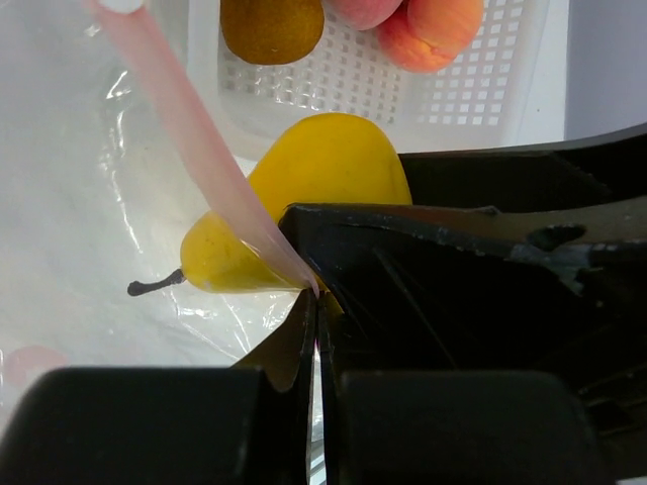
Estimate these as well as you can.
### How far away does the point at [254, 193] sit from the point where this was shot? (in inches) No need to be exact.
5in.

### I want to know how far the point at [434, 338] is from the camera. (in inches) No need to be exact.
4in.

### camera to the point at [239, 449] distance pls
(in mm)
29mm.

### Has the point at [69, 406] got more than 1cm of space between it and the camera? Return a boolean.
True

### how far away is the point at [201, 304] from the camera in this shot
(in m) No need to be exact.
0.32m.

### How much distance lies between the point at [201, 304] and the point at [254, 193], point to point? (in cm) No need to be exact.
21cm.

